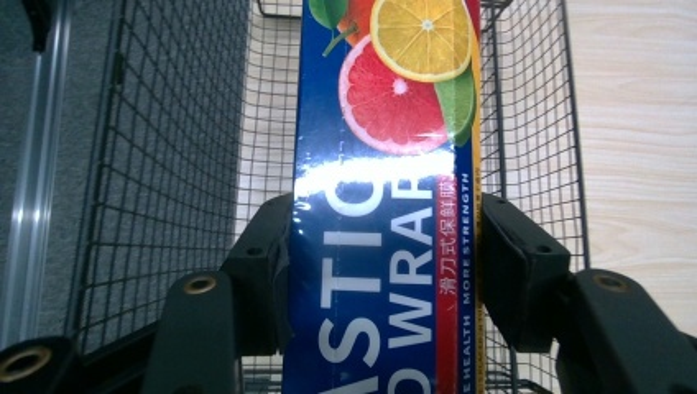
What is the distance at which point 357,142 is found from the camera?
9.0 cm

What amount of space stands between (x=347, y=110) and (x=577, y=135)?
0.754 feet

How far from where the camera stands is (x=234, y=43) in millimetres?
301

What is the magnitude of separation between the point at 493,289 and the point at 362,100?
2.21 inches

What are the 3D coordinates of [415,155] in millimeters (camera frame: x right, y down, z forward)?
(17, -11, 89)

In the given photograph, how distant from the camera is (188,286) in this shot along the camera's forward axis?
0.07m

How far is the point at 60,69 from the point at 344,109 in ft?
4.89

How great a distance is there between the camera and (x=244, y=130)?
1.143ft

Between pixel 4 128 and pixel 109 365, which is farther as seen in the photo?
pixel 4 128

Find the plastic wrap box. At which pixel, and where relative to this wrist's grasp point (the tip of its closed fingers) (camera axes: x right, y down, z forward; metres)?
[382, 204], offset (-0.001, -0.006, -0.026)

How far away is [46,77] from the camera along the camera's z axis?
1.14 m

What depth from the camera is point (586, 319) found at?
2.39 inches

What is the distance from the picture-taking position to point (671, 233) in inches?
14.67

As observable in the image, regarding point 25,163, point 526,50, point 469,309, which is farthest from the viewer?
point 25,163

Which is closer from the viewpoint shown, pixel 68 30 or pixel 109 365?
pixel 109 365

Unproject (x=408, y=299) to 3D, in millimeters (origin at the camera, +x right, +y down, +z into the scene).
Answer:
(14, 24, 84)

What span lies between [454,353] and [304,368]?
0.04 m

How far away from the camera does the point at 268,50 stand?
0.37m
